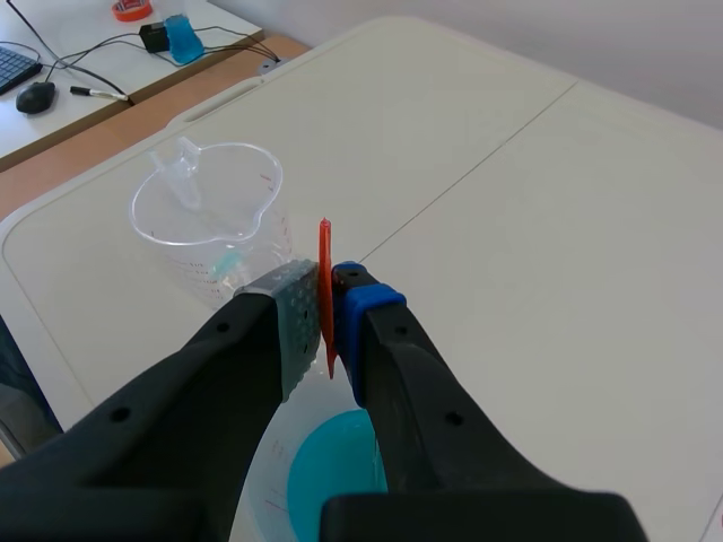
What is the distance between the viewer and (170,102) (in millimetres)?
879

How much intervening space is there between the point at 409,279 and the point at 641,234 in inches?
7.44

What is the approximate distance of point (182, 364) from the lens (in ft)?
0.249

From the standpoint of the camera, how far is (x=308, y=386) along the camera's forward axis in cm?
28.9

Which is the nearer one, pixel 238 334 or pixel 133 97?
pixel 238 334

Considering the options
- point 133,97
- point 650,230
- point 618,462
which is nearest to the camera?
point 618,462

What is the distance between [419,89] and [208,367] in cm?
46.0

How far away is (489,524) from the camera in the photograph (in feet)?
0.136

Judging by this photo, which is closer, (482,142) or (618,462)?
(618,462)

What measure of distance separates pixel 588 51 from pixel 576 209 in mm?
333

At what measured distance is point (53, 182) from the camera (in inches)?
29.62

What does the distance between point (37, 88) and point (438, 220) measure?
3.079ft

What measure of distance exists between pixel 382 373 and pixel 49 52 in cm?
128.3

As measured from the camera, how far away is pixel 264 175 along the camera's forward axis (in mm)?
318

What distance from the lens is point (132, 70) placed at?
93.6cm

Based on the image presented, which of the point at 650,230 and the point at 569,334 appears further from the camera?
the point at 650,230

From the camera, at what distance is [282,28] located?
3.281 ft

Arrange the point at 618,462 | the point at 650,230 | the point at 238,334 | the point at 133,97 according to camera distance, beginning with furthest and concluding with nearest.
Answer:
the point at 133,97 → the point at 650,230 → the point at 618,462 → the point at 238,334

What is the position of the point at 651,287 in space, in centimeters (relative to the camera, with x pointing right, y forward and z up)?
(20.6, 31.8, -1.4)

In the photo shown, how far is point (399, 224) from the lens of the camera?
36.8 cm

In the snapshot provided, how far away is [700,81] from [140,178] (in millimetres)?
621

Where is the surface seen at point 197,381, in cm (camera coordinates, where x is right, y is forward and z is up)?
(-2.8, 7.3, -1.9)

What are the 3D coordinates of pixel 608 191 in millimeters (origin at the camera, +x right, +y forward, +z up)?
(206, 375, 66)
